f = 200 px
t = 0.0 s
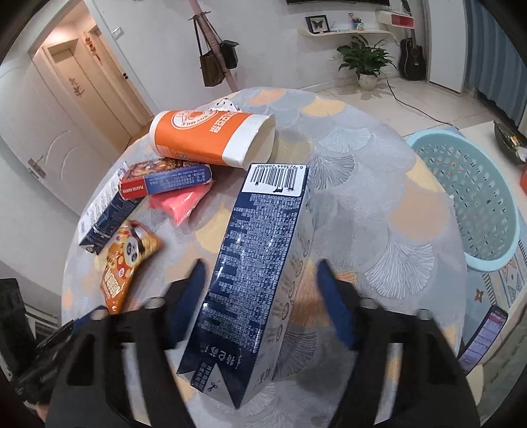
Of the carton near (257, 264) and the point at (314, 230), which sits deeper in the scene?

point at (314, 230)

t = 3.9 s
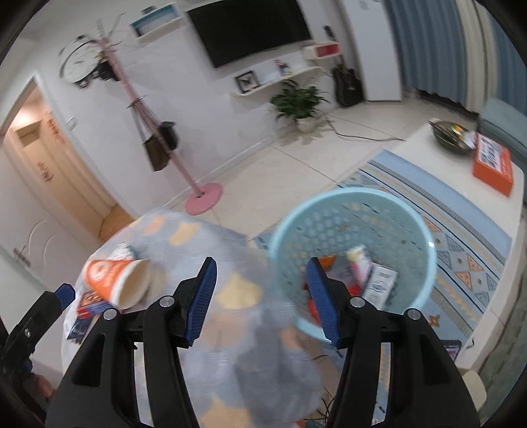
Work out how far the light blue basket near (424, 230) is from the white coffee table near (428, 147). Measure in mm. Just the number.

724

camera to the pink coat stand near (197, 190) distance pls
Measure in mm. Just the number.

1646

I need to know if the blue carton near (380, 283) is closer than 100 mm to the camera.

no

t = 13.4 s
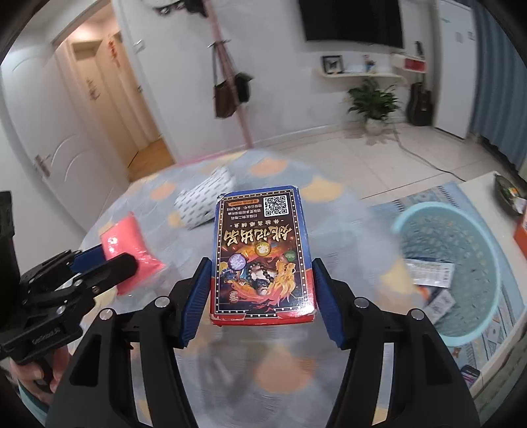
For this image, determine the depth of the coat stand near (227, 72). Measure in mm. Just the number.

1074

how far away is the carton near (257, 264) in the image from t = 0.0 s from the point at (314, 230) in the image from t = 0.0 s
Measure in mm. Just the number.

67

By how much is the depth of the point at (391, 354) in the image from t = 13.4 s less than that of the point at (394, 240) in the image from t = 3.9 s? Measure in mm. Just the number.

217

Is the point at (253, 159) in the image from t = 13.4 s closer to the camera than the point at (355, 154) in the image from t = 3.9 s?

yes

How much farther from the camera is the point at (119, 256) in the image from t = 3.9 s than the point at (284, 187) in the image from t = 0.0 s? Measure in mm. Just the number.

166

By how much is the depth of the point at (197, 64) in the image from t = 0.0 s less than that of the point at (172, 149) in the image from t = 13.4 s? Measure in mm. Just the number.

470

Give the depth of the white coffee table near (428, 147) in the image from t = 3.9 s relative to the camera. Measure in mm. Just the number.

654

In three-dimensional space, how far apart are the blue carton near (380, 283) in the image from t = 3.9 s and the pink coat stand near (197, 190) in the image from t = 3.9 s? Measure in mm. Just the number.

1561

